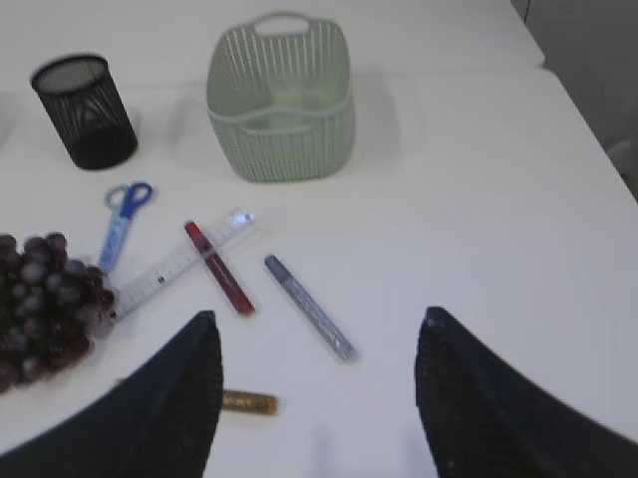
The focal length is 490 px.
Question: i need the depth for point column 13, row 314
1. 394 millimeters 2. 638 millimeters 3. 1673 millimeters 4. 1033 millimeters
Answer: 1. 394 millimeters

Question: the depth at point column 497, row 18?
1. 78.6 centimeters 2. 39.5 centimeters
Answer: 1. 78.6 centimeters

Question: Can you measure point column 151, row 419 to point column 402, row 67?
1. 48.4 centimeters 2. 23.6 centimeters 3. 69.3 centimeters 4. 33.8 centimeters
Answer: 3. 69.3 centimeters

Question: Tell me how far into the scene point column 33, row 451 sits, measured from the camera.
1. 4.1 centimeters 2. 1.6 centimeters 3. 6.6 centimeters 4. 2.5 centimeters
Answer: 3. 6.6 centimeters

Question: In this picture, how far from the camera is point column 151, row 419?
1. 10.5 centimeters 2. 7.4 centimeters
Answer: 2. 7.4 centimeters

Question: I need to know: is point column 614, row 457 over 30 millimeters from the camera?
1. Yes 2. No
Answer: 1. Yes

